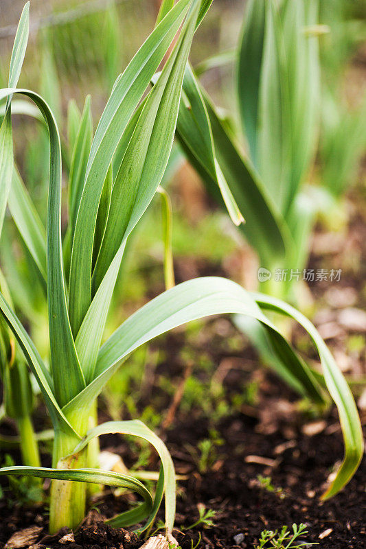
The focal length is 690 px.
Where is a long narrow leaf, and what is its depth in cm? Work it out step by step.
Location: (174, 316)
Opposite edges: (63, 409), (259, 308)
Size in pixels = √((259 − 63)² + (409 − 308)²) = 220 px
Actual size ≈ 12.6 cm
Depth = focal length × actual size ÷ size in pixels = 690 × 12.6 ÷ 220 = 39.5 cm
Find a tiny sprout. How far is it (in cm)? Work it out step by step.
Location: (203, 518)
Opposite edges: (182, 529), (215, 510)
Size in pixels = √((215 − 182)² + (529 − 510)²) = 38 px
Actual size ≈ 2.3 cm
Depth = focal length × actual size ÷ size in pixels = 690 × 2.3 ÷ 38 = 41.8 cm
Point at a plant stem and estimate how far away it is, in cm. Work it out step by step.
Location: (67, 489)
Opposite edges: (63, 526), (82, 411)
Size in pixels = √((82 − 63)² + (526 − 411)²) = 117 px
Actual size ≈ 6.9 cm
Depth = focal length × actual size ÷ size in pixels = 690 × 6.9 ÷ 117 = 40.7 cm
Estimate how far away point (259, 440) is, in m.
0.538
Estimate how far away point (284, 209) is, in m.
0.585
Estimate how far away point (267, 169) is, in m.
0.566
